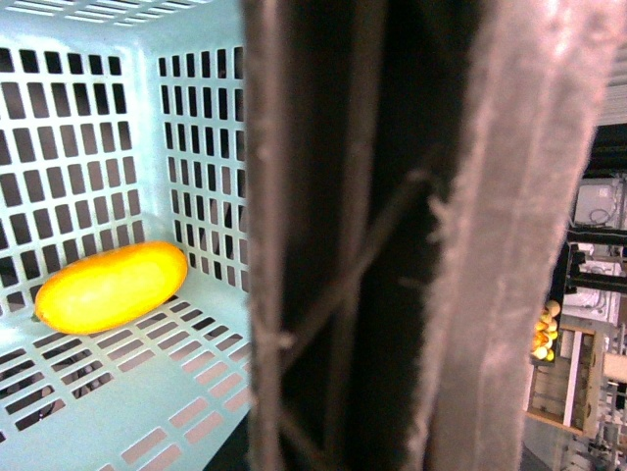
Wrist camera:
foreground pick, the mango at <111, 287> vs pixel <29, 396>	pixel <29, 396>
Euclidean the mango at <111, 287>–pixel <127, 215>	7.3 centimeters
pixel <127, 215> camera range	33.6 centimeters
3D dist pixel <224, 170> to pixel <29, 396>	19.8 centimeters
depth of pixel <120, 235>	33.8 centimeters
deeper of pixel <203, 370> and pixel <160, 186>	pixel <160, 186>
